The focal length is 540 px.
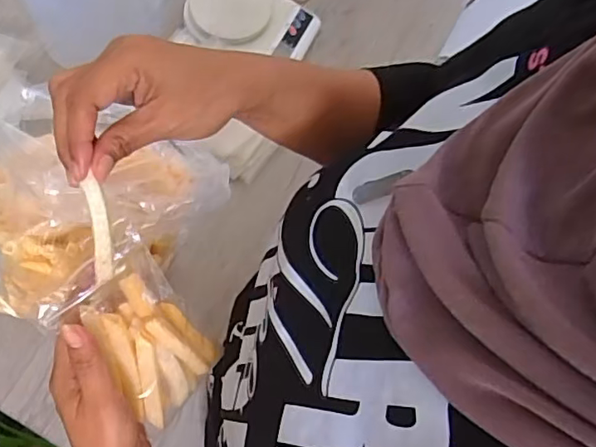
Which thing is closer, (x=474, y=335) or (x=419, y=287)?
(x=474, y=335)

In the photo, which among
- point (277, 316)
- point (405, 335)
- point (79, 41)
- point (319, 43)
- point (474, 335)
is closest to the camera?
point (474, 335)

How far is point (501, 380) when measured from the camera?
0.20 meters

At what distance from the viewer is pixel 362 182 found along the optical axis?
1.022 ft

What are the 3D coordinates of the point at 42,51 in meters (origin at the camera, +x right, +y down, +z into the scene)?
(-0.365, -0.244, 0.753)

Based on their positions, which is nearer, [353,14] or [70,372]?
[70,372]

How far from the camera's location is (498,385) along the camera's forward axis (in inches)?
7.92

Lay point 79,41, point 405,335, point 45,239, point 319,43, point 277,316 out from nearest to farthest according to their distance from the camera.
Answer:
1. point 405,335
2. point 277,316
3. point 45,239
4. point 79,41
5. point 319,43

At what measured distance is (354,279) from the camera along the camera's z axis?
0.29 metres

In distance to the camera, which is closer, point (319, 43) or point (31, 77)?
point (31, 77)

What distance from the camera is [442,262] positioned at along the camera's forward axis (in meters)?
0.24

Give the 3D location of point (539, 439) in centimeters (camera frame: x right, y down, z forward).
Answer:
(7.5, 7.0, 18.5)

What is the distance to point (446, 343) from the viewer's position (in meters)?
0.22

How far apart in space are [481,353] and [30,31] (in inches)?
31.98

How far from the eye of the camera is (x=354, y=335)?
26.9cm

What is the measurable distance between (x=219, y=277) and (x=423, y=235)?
44.7 centimetres

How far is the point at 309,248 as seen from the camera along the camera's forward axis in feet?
1.03

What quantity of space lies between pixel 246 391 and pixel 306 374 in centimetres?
4.7

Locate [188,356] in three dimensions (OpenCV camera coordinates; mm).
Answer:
(-80, 97, 377)

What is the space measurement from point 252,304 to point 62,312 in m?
0.12

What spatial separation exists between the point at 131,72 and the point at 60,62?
1.766ft

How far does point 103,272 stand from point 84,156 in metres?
0.07

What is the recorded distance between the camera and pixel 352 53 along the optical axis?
0.89 meters
